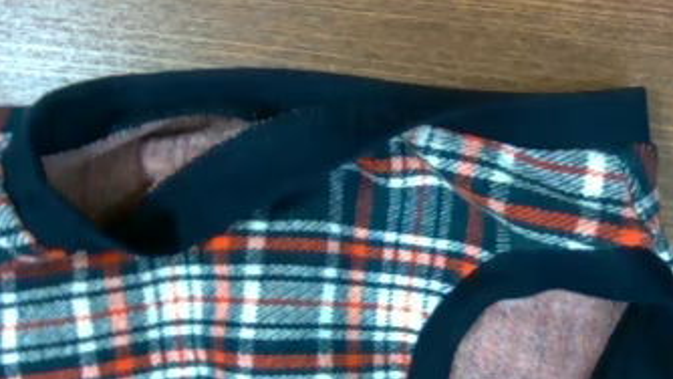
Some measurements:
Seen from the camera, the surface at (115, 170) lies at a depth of 24 centimeters.
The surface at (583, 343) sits 22 centimeters from the camera.
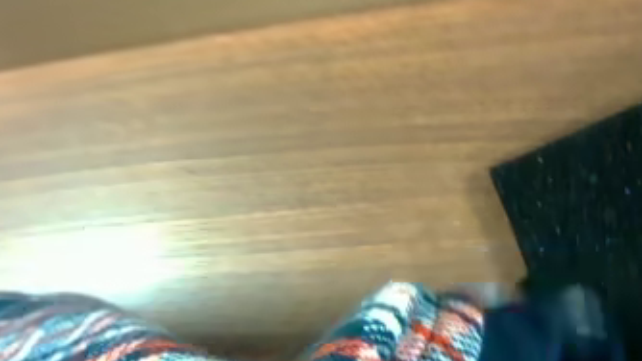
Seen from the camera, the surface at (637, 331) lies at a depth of 30 centimeters.
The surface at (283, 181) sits 42 centimeters from the camera.
